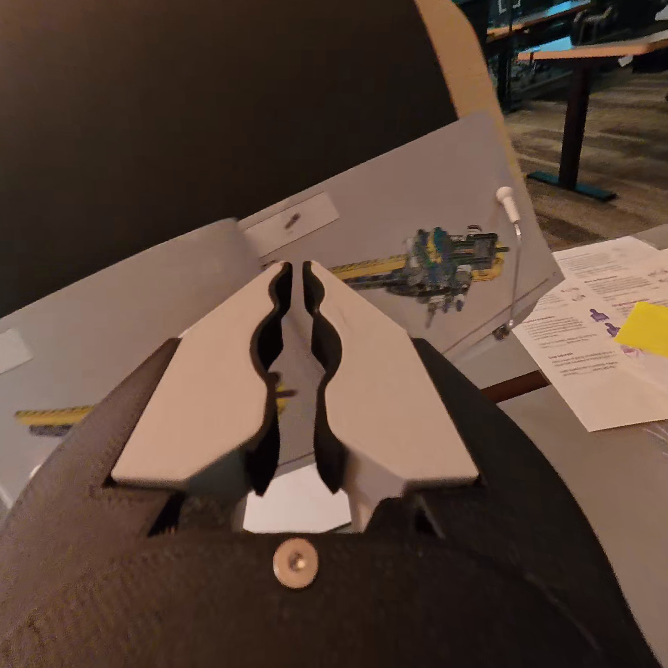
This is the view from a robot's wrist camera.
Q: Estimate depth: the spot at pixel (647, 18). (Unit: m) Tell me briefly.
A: About 1.695 metres from the camera.
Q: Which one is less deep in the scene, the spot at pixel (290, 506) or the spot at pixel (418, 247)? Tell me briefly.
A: The spot at pixel (418, 247), I think.
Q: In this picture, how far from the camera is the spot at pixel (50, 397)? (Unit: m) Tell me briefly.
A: 0.173 metres or so.
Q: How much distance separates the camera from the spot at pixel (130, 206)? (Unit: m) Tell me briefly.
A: Somewhere near 0.178 metres.
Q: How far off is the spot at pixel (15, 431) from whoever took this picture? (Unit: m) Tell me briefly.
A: Roughly 0.180 metres from the viewpoint.
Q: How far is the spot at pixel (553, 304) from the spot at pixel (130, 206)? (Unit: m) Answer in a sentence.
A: My estimate is 0.463 metres.
